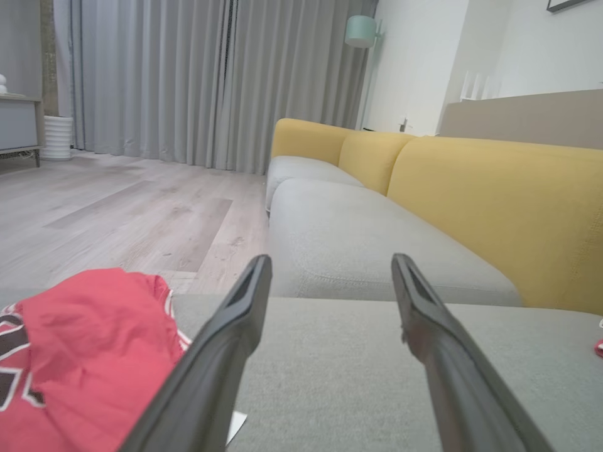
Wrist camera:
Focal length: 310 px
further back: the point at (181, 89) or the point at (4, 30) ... the point at (181, 89)
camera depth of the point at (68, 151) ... 2.74 m
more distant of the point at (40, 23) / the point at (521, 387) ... the point at (40, 23)
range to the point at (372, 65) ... 3.25 m
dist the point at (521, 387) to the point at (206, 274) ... 1.10 m
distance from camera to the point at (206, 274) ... 1.21 m
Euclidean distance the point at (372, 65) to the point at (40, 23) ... 2.87 m
